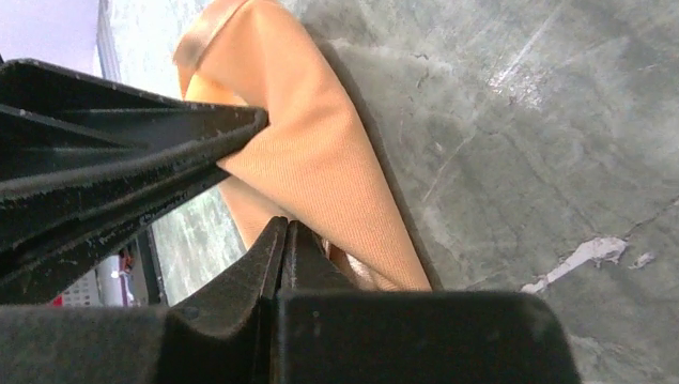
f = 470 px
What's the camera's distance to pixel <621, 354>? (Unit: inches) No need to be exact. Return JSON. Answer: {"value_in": 3}
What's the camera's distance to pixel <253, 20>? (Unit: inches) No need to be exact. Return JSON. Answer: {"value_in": 5}
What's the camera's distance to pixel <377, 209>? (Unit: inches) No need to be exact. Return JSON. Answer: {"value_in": 5}
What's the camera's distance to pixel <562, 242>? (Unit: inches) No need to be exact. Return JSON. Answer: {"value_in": 3}
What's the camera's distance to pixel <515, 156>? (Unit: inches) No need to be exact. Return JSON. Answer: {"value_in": 4}
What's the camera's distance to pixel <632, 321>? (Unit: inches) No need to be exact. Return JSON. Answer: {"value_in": 3}
